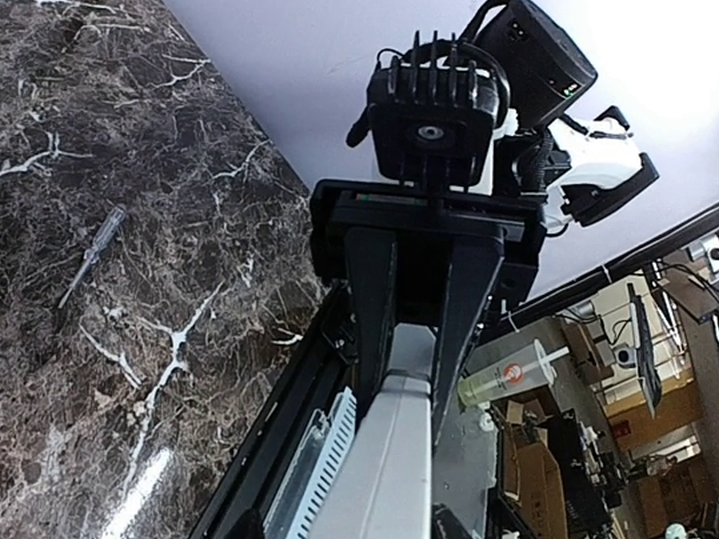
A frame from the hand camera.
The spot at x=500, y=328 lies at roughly 84.8 cm from the camera.
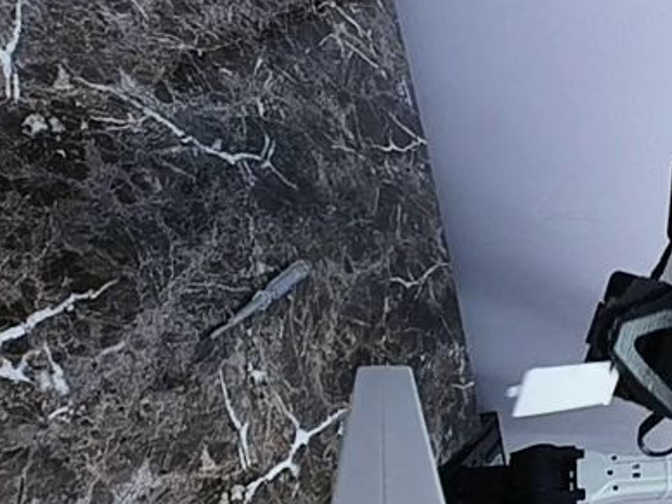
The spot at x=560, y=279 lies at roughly 80.0 cm from the camera.
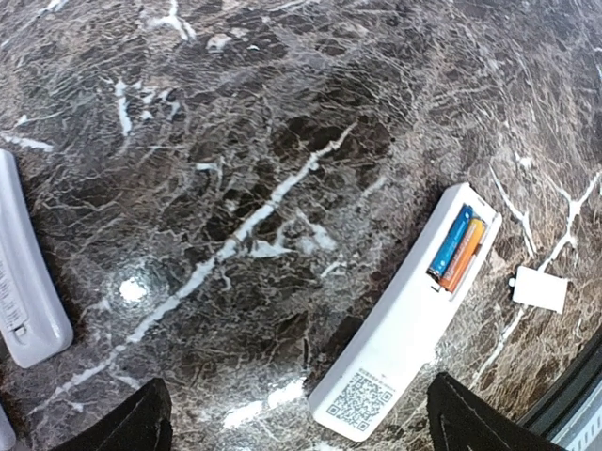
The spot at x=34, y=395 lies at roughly 14.0 cm from the camera.
